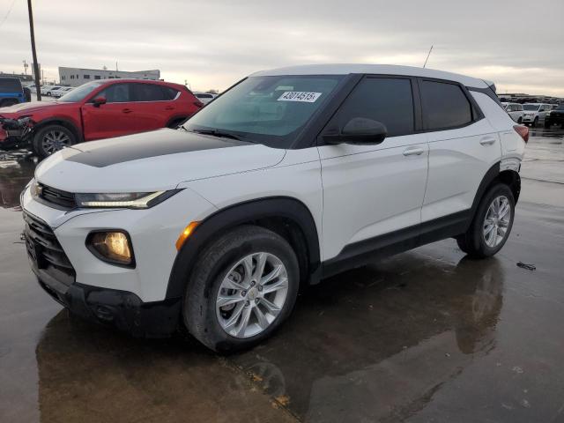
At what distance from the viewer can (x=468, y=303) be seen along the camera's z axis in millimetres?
3834

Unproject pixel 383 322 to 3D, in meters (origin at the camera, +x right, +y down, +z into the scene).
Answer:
(0.73, 0.80, 3.45)

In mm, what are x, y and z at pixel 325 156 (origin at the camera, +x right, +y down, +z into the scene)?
(282, -357, 3109)

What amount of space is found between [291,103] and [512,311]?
2.31 meters

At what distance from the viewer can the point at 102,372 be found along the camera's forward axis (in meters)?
2.76

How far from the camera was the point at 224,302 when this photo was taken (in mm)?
2785

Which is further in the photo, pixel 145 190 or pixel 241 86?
pixel 241 86

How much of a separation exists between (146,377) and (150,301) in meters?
0.51

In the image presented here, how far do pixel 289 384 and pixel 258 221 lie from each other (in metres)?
0.97

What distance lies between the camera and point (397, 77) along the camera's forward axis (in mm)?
3807

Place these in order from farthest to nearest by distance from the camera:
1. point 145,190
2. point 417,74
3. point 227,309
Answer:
point 417,74 > point 227,309 > point 145,190

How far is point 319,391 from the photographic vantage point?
2625 millimetres

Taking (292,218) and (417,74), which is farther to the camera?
(417,74)

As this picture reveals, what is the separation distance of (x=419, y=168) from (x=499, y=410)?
1.84 m

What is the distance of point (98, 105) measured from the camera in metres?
9.52

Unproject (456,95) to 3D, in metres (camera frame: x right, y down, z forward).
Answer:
(1.57, -1.04, 4.30)

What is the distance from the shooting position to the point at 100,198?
252 cm

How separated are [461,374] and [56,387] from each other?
2.29 m

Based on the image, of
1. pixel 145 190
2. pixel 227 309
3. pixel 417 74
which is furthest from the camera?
pixel 417 74

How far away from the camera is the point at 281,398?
2555 mm

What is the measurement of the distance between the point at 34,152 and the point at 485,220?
337 inches

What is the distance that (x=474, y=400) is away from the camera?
2.59 m
